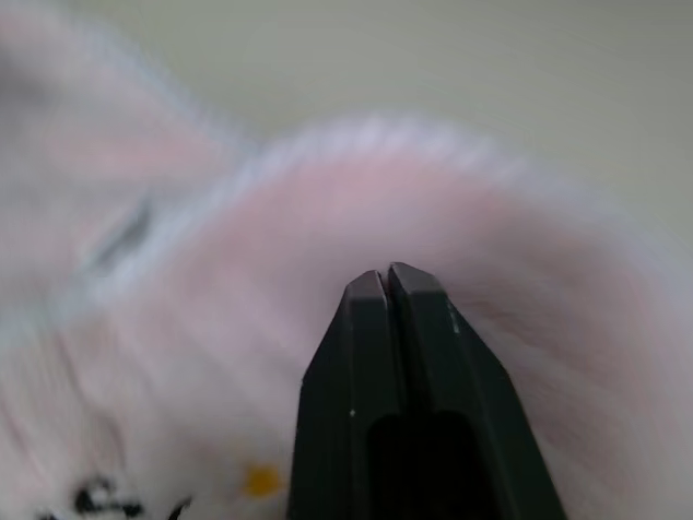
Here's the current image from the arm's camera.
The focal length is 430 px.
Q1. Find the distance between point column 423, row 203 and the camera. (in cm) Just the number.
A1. 10.1

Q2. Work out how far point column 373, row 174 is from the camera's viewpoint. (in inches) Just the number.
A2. 4.2

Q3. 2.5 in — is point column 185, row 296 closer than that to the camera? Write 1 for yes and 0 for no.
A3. 0

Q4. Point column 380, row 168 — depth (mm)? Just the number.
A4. 106

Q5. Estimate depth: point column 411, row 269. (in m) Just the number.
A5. 0.083

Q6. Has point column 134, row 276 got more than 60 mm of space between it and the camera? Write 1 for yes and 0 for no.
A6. 1

